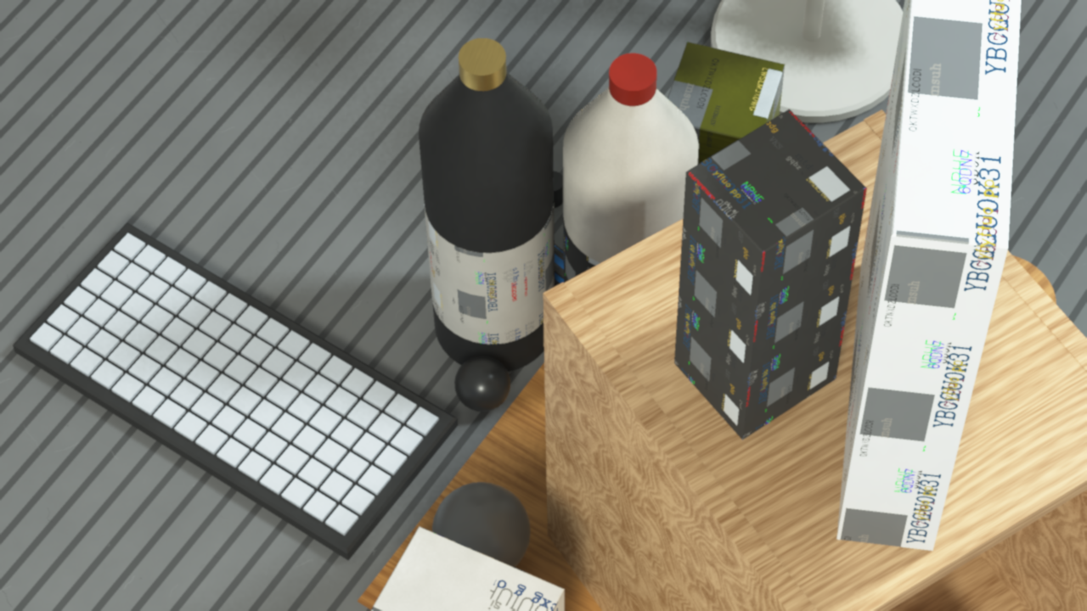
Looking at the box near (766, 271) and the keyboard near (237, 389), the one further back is the keyboard.
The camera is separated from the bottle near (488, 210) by 1.7 m.
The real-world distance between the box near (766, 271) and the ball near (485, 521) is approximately 0.4 m.
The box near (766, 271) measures 0.1 m across.
